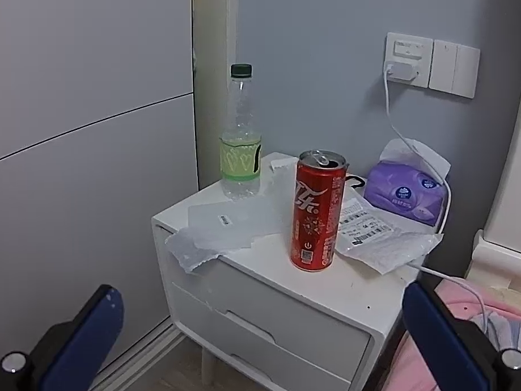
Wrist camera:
To centre the purple tissue pack in the frame, would a left or right pan of the camera help? Answer in JSON.
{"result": "right"}
Suppose you stand behind the camera facing the same way. Which shoulder, right or left, is the purple tissue pack closer to? Answer in JSON.
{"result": "right"}
